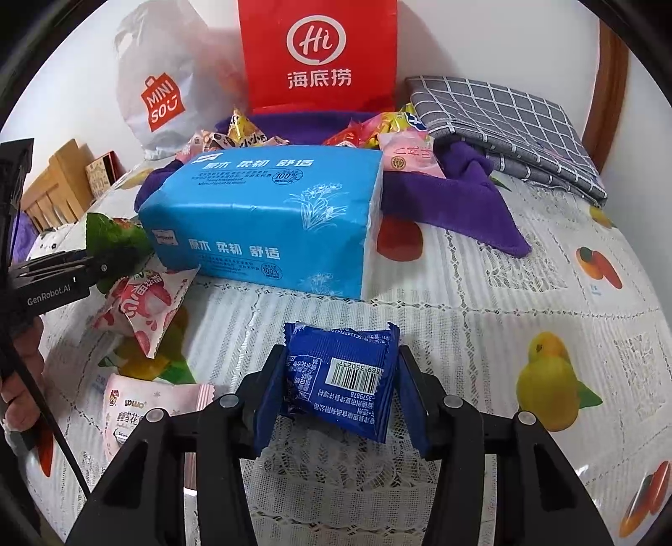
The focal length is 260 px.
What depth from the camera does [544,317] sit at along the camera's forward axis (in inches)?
5.23

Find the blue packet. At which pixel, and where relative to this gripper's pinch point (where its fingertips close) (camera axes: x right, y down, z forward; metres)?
(342, 378), offset (0.000, 0.001, -0.028)

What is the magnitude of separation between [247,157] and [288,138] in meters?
0.210

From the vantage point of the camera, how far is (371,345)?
11.1 centimetres

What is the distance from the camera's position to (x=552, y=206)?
0.226m

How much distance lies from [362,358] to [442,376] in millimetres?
44

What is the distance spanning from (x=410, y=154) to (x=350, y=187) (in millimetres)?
94

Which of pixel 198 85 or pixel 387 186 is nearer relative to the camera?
pixel 387 186

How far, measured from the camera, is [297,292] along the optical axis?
0.496ft

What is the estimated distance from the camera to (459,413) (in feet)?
0.227

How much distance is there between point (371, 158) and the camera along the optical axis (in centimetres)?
14.4

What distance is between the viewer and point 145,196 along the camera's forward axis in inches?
8.43

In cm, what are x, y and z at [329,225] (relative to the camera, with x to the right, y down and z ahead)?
(-0.5, -2.7, 11.2)

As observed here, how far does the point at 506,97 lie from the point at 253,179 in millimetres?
471

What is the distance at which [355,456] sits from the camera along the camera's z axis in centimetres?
9.2

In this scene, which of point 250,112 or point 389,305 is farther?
point 250,112

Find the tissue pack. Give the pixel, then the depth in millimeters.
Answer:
[269, 219], 116 millimeters

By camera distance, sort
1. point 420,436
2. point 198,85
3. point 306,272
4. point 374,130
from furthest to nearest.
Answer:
point 198,85, point 374,130, point 306,272, point 420,436

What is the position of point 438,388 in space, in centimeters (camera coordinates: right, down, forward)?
(3.6, 3.8, 8.7)
